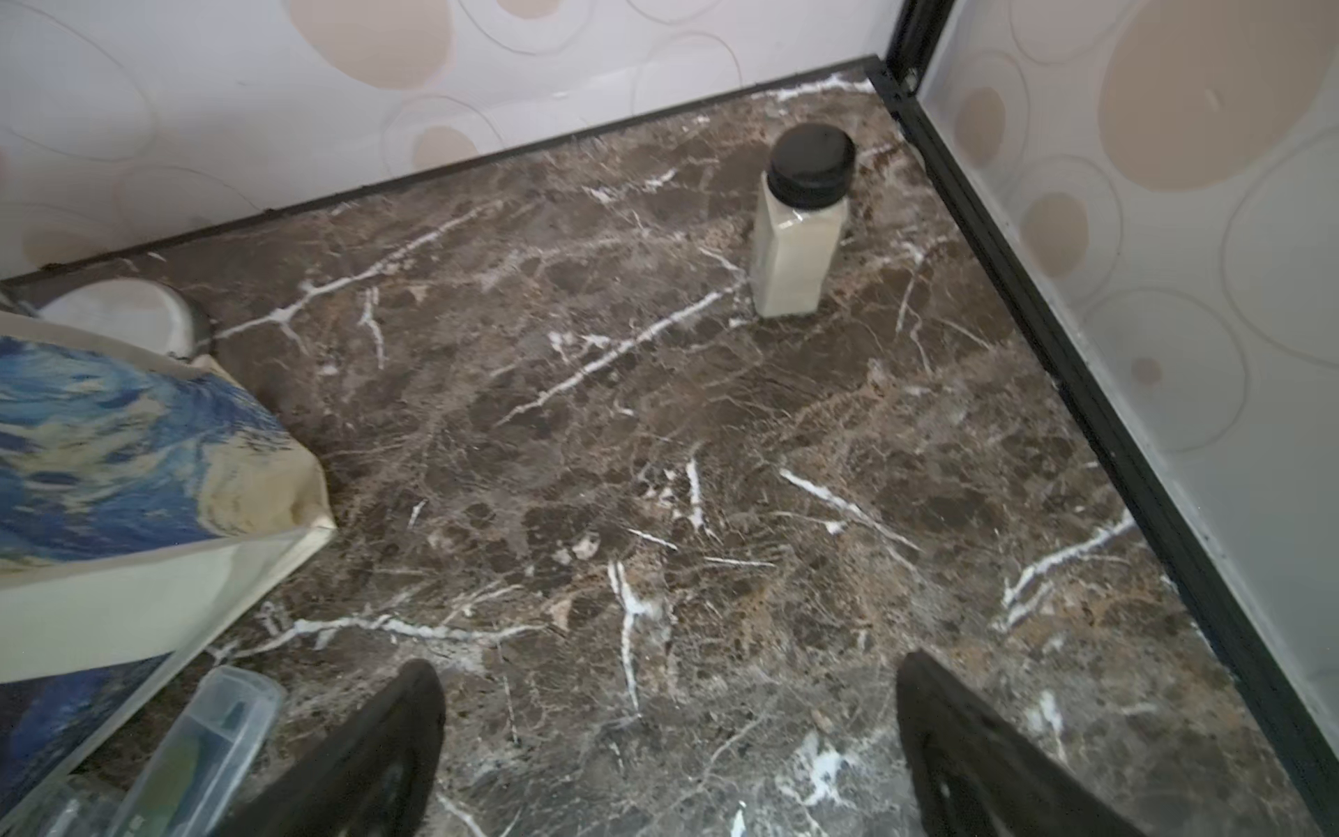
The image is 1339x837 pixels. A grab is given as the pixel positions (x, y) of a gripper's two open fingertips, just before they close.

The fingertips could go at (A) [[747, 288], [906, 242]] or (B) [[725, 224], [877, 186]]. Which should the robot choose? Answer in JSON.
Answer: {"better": "B", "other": "misses"}

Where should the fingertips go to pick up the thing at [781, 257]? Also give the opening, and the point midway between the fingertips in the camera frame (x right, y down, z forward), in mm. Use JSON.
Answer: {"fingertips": [[742, 212], [860, 196]], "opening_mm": 64, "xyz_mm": [73, -107, 255]}

